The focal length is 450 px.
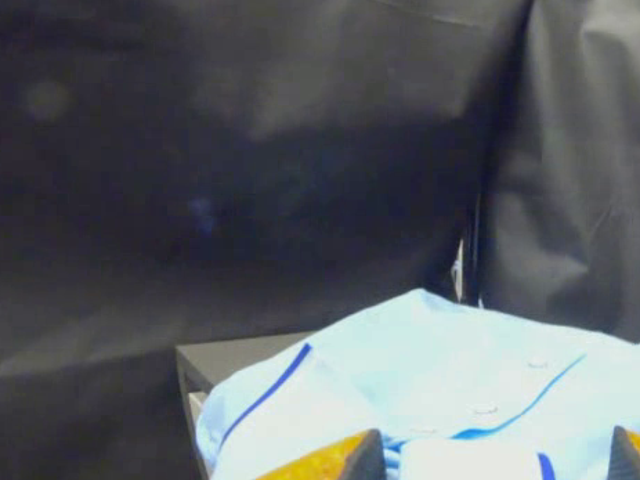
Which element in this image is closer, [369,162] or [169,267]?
[169,267]

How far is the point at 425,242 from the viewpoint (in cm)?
48.7

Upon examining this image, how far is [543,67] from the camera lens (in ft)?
1.495

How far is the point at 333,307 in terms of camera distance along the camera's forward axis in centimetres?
44.8

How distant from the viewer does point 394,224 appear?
1.509ft

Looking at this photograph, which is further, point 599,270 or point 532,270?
point 532,270

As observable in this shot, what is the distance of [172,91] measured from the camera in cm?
33.6

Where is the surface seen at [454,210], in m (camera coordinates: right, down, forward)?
(0.149, -0.038, 0.493)

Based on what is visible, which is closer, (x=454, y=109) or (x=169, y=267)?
(x=169, y=267)

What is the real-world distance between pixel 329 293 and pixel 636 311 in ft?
1.129

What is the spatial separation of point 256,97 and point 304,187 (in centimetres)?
10.2

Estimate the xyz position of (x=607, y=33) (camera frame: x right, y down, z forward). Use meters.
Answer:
(0.320, -0.308, 0.424)

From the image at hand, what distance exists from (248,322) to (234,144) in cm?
17.6

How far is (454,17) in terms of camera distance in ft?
1.368

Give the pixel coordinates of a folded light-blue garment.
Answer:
(499, 401)

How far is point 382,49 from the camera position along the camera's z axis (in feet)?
1.302

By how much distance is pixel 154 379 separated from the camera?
0.373 metres

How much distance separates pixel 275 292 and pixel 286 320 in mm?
33
